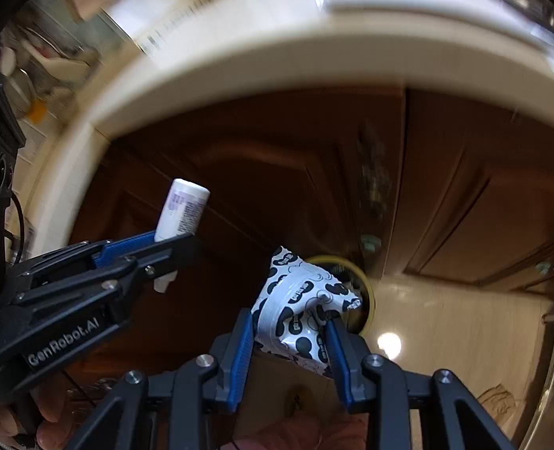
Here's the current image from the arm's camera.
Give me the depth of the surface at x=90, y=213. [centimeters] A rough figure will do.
Around 26 centimeters

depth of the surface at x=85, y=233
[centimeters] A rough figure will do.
Around 25 centimeters

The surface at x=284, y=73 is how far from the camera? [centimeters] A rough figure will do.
Around 13 centimeters

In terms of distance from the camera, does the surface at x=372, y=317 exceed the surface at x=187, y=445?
Yes

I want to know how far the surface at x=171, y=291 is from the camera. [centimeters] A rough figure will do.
Around 43 centimeters

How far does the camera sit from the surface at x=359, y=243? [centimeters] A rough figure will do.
Around 42 centimeters

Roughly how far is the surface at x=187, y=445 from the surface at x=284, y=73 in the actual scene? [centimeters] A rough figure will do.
Around 18 centimeters

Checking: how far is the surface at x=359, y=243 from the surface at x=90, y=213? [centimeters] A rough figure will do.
Around 44 centimeters

